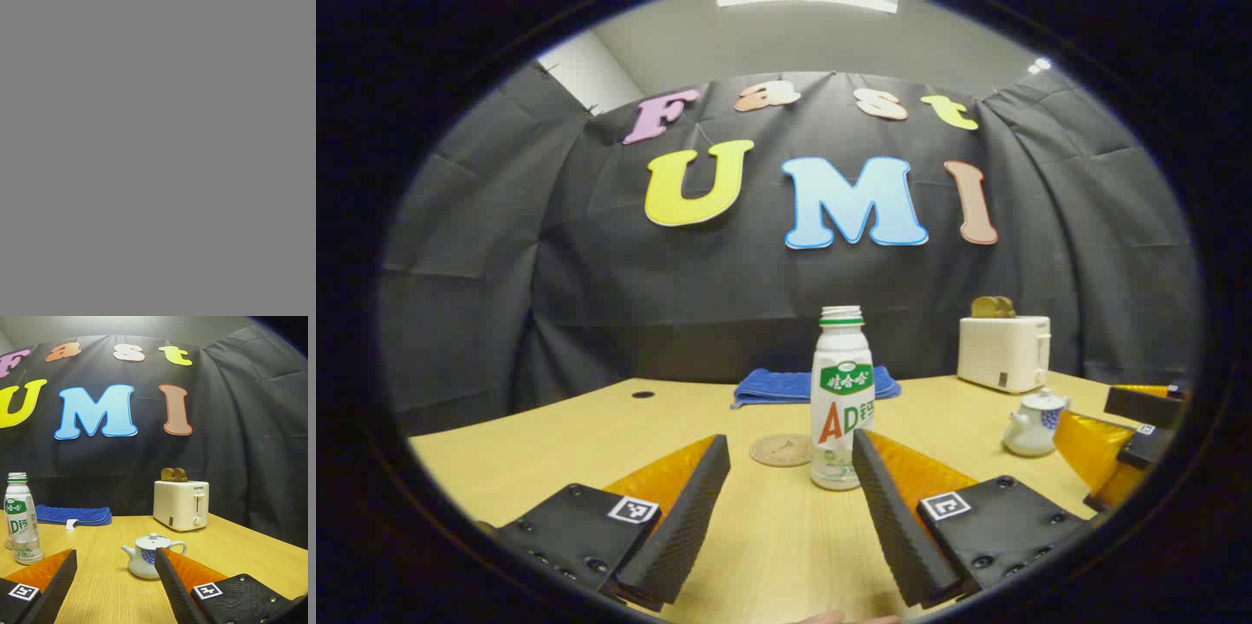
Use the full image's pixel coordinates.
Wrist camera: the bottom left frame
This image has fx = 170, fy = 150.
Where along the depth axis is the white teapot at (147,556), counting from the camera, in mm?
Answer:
214 mm
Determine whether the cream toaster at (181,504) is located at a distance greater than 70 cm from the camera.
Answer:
no
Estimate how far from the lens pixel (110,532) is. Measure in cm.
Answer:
43.6 cm
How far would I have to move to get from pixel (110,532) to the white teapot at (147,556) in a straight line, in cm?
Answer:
26.1 cm
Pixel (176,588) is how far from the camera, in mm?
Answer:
76 mm
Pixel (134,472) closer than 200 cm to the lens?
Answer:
yes
